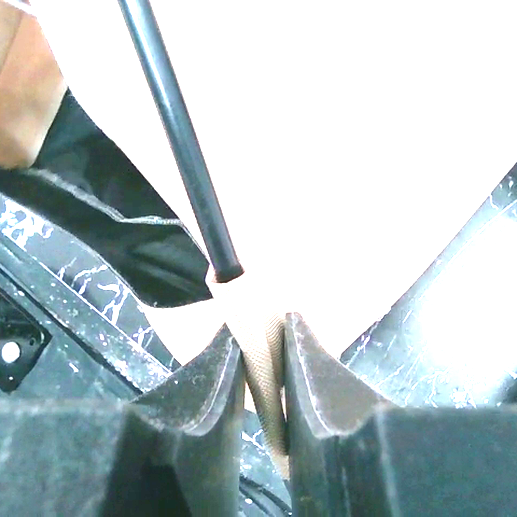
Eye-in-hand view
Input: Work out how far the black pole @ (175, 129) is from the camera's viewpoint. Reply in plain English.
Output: From the viewpoint of this photo, the black pole @ (175, 129) is 0.097 metres away.
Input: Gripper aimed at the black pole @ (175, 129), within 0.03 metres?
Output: no
